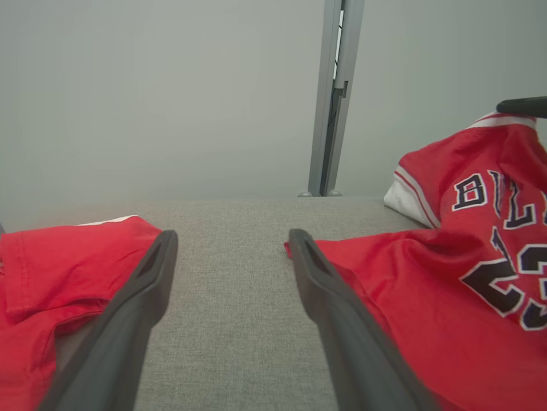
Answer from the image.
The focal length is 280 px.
### Depth check: which is nearer the camera, the spot at [159, 359] or the spot at [127, 240]?
The spot at [159, 359] is closest.

### Report the depth value at the spot at [302, 179].
Roughly 719 mm.

### Can you tell me whether the spot at [43, 129] or the spot at [89, 243] is closer to the camera?
The spot at [89, 243] is closer to the camera.

